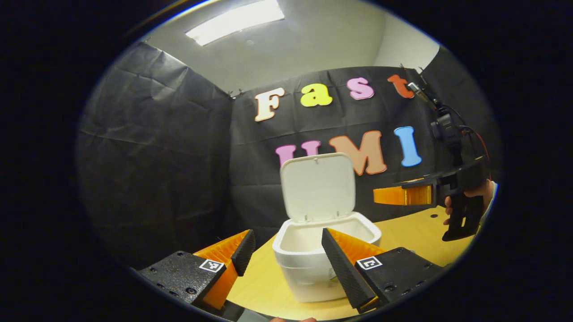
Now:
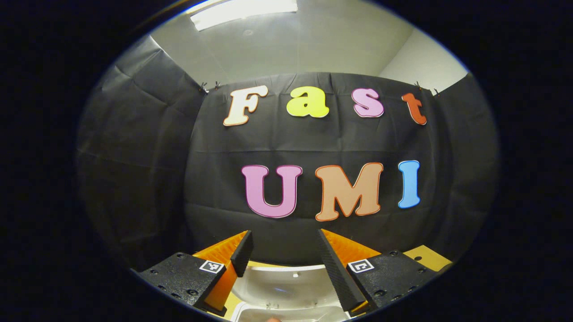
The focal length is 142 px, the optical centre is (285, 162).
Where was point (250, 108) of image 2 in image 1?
[274, 106]
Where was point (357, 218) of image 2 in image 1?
[369, 176]
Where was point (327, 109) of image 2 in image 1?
[331, 98]
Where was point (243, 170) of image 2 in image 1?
[277, 150]
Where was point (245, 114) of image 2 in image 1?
[271, 111]
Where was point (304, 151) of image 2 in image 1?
[319, 129]
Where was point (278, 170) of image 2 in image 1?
[303, 145]
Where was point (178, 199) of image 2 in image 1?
[226, 181]
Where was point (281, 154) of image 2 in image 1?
[303, 134]
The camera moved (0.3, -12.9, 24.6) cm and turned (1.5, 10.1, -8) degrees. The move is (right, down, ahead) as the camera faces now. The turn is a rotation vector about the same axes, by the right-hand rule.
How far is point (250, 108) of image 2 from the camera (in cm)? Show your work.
Match in image 1: (274, 106)
Lens distortion: too large to triangulate
Depth: about 73.0 cm
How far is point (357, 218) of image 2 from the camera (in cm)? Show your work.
Match in image 1: (369, 176)
Lens distortion: too large to triangulate
Depth: about 56.8 cm
